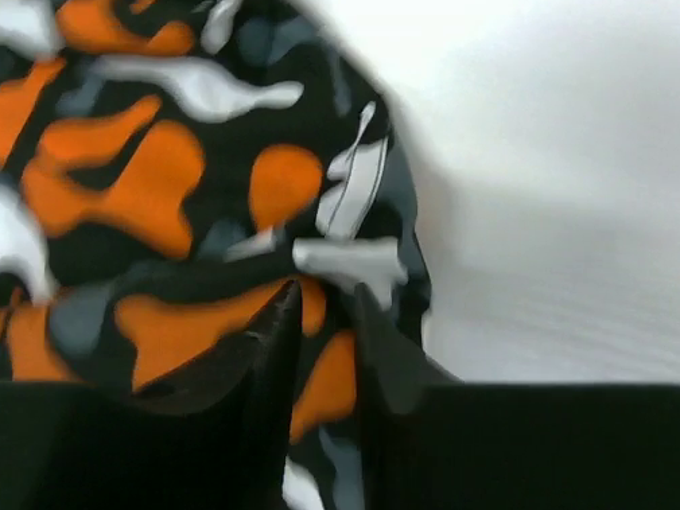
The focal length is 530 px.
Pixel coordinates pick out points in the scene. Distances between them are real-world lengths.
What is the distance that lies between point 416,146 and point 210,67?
2.77 inches

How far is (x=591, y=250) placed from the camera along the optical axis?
0.171 metres

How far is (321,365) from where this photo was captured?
0.160 m

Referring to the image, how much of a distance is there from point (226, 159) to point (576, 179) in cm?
10.9

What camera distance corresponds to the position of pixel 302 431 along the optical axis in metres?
0.161

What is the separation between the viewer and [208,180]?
16.5cm

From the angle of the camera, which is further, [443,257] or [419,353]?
[443,257]

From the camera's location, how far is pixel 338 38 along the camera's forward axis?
0.171 meters

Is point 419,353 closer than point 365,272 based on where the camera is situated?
Yes

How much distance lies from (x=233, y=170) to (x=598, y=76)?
115 millimetres

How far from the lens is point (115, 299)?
0.166 metres

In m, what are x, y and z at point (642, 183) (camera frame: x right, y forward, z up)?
(0.093, 0.166, 0.022)

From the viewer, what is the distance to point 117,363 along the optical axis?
0.163 m

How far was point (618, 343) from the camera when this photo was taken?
0.174m

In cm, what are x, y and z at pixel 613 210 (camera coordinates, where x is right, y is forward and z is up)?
(8.5, 16.8, 1.4)

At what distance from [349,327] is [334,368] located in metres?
0.013

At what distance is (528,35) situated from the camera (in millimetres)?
163

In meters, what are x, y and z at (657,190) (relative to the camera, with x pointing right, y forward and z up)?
(0.098, 0.165, 0.020)

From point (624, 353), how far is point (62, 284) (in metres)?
0.181

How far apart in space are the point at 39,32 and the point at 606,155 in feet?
0.611

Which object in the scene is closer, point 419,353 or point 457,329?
point 419,353
